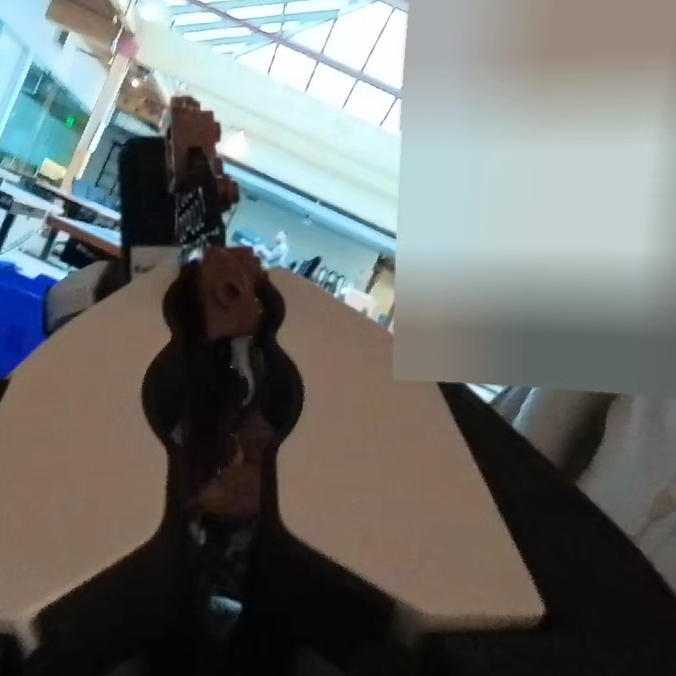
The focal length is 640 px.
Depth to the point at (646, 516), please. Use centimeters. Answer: 25.1
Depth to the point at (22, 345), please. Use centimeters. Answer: 44.9
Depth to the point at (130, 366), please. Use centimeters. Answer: 9.3
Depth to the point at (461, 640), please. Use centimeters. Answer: 6.6
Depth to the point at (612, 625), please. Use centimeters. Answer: 7.0
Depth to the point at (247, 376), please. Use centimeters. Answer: 12.3
